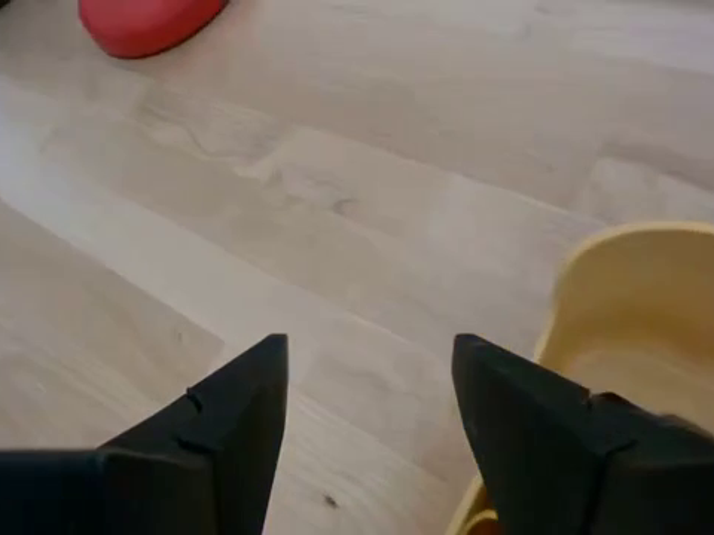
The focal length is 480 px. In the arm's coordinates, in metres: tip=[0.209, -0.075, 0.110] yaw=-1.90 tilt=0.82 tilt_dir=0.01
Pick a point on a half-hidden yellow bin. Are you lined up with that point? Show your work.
Half-hidden yellow bin: at (658, 335)
Where the gripper would land if lowered vertically: (436, 409)
Offset right in the picture ≈ 0.088 m
Offset up in the picture ≈ 0.024 m
Picture right, in the arm's axes = (cos(yaw), sin(yaw)) = (cos(-1.90), sin(-1.90)) = (-0.323, -0.946)
Picture up, in the arm's axes = (-sin(yaw), cos(yaw)) = (0.946, -0.323)
Move = offset right × picture right + offset up × picture up = 0.088 × (-0.323, -0.946) + 0.024 × (0.946, -0.323) = (-0.006, -0.091) m
Goal = tip + move = (0.209, -0.075) + (-0.006, -0.091) = (0.203, -0.166) m
Length of the move = √((-0.006)² + (-0.091)²) = 0.091 m
Lined up (within 0.02 m)? 0.091 ≥ 0.02, so no
